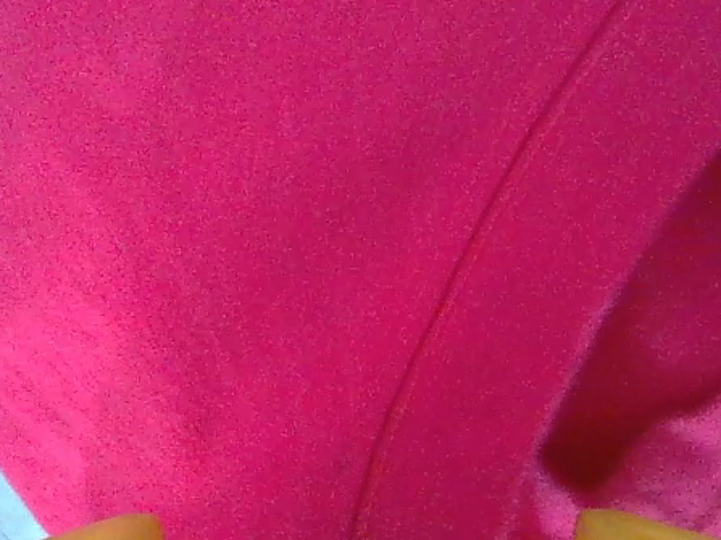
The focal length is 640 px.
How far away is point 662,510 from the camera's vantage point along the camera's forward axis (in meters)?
0.10

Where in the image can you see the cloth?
(250, 240)

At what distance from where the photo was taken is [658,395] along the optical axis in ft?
0.33

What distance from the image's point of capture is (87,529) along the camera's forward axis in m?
0.08

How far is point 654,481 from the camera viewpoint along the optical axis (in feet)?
0.34

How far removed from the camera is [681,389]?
10.0 centimetres

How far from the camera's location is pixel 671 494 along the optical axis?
0.10 meters
